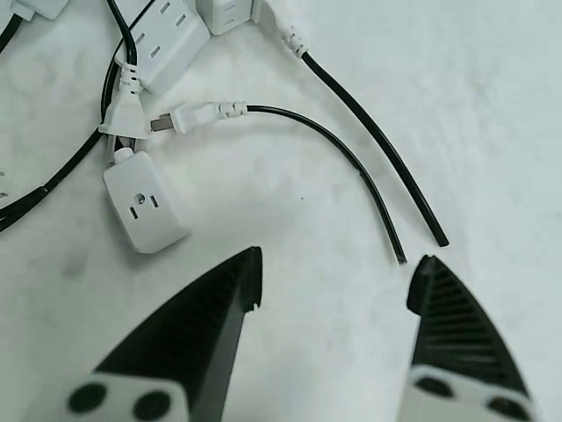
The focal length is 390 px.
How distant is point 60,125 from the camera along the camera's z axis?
0.232 metres

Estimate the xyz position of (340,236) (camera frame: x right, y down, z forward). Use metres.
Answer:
(0.027, 0.014, 0.213)

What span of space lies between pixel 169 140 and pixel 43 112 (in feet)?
0.258

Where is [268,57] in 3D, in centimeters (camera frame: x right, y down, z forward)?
(-1.3, -8.8, 22.7)

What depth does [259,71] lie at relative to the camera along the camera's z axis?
0.743 ft

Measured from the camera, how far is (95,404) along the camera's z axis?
0.230ft

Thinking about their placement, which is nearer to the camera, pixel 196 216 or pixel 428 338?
pixel 428 338

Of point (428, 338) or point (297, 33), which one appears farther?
point (297, 33)

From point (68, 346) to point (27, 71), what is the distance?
0.535ft

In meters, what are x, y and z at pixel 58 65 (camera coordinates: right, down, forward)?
(-0.138, -0.087, 0.236)

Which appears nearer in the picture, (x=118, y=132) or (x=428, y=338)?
(x=428, y=338)

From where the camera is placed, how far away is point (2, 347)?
220 millimetres

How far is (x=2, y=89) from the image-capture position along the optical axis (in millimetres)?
237

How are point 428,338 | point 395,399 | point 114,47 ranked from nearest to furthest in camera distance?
point 428,338 < point 395,399 < point 114,47

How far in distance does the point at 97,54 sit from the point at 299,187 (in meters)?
0.145

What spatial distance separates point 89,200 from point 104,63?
0.267ft

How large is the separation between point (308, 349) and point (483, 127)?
0.150 meters

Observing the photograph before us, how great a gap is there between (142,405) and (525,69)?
9.42 inches

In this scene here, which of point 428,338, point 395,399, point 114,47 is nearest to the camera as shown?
point 428,338

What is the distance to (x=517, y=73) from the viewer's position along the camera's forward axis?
0.708 ft

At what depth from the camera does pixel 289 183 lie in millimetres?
218

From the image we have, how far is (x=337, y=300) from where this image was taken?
21.0cm

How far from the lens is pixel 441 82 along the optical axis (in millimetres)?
218
